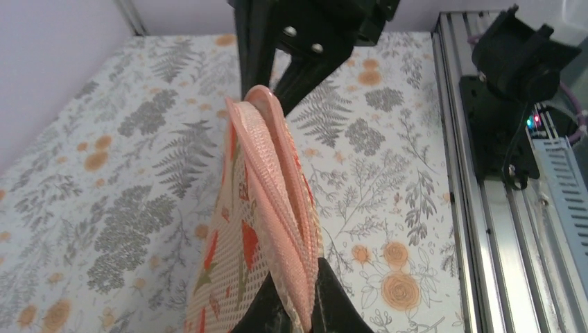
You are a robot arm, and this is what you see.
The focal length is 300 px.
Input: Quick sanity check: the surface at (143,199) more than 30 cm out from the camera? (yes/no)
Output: yes
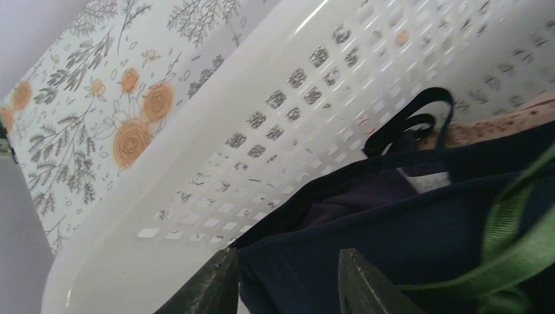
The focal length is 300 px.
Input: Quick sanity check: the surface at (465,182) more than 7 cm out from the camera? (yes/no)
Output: yes
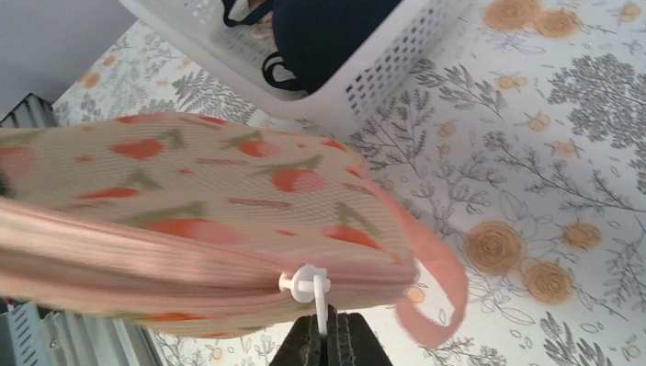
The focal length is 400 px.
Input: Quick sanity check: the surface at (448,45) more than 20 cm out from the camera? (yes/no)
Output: yes
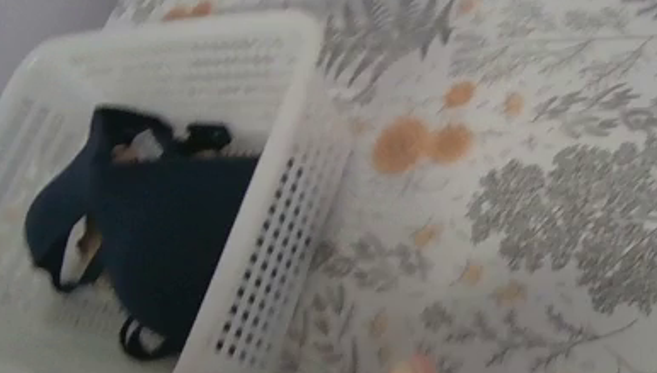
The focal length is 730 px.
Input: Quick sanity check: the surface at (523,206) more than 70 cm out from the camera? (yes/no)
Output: no
